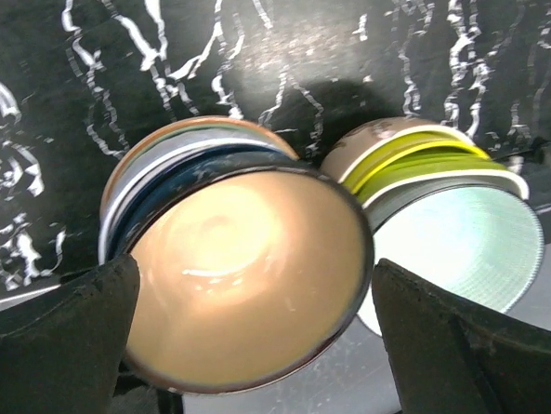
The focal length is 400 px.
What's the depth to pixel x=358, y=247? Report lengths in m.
0.193 m
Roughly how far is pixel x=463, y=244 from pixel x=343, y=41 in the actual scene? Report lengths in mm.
150 mm
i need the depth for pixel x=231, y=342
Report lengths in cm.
20.8 cm
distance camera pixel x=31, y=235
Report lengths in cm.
27.3 cm
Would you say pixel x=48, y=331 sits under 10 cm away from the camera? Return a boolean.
true
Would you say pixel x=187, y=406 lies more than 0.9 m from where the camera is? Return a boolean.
false
